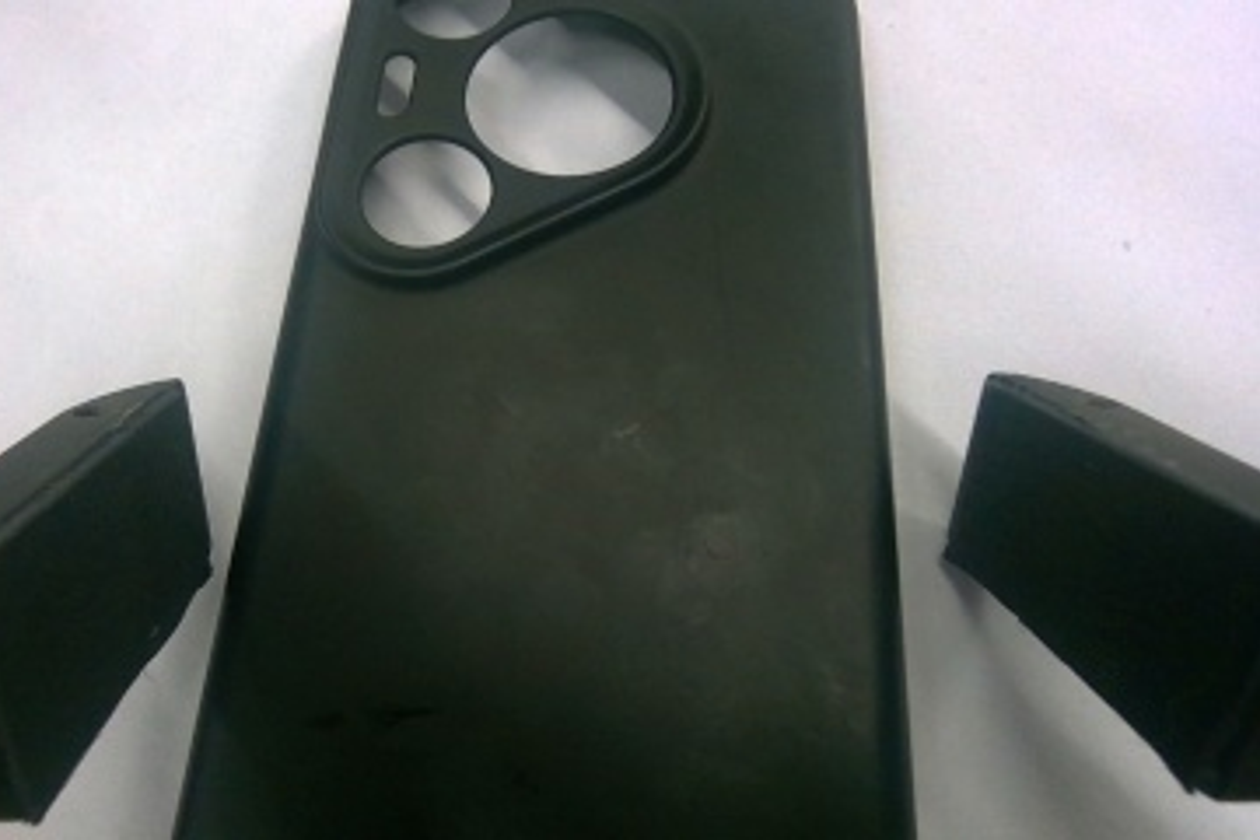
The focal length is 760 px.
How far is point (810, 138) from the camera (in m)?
0.105
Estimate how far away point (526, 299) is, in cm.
9.7
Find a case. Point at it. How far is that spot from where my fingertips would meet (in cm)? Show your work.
Where the fingertips would meet: at (583, 464), depth ≈ 11.2 cm
Case: at (572, 491), depth ≈ 8.8 cm
Forward = object depth − fingertip depth = 8.8 − 11.2 = -2.4 cm
Right of the fingertips ≈ -0.3 cm
Down from the fingertips ≈ 0.2 cm
Distance = √(forward² + right² + down²) = √((-2.4)² + (-0.3)² + 0.2²) = 2.4 cm
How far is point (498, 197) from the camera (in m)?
0.101
